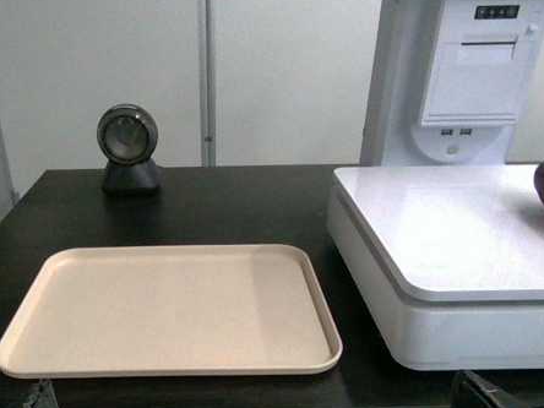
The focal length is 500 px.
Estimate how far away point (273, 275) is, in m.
0.552
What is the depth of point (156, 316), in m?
0.493
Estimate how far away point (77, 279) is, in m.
0.557
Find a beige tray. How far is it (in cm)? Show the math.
Location: (174, 309)
Edge pixels: (17, 313), (328, 308)
Span in the image = sqrt((328 - 17)^2 + (313 - 308)^2) = 311 px
Physical span: about 30.4 cm
Distance from the camera = focal length * physical span / span in the image = 500 * 30.4 / 311 = 48.9 cm
